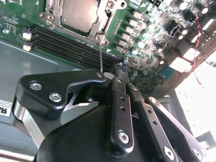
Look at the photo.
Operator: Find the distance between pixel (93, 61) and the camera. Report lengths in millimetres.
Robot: Approx. 221 mm.
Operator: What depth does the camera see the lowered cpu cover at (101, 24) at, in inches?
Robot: Approx. 6.9 in.
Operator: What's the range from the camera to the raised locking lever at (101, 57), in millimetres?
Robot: Approx. 210 mm.
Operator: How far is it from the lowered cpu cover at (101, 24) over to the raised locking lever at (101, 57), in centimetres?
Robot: Approx. 5.1 cm.
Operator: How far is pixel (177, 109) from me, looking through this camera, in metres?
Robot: Approx. 0.175 m.
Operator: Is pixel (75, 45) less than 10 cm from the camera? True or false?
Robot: False.
